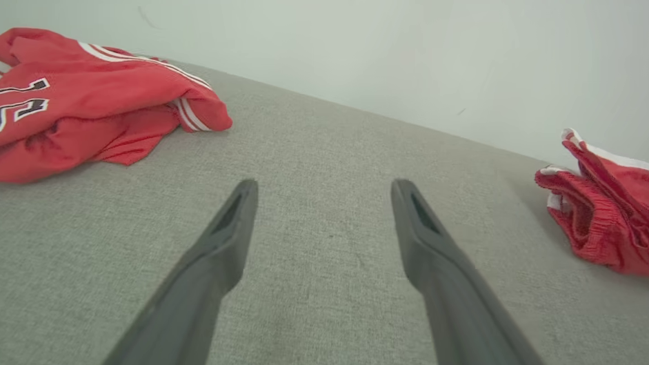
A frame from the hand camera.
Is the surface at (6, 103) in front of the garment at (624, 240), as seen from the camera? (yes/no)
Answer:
Yes
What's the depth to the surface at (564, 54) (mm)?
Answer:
~566 millimeters
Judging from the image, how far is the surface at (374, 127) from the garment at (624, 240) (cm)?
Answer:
~25.3 centimeters
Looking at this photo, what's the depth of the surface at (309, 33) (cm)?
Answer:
~53.4 centimeters
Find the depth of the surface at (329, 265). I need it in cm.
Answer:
~22.3 centimeters
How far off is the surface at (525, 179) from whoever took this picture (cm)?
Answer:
~40.5 centimeters
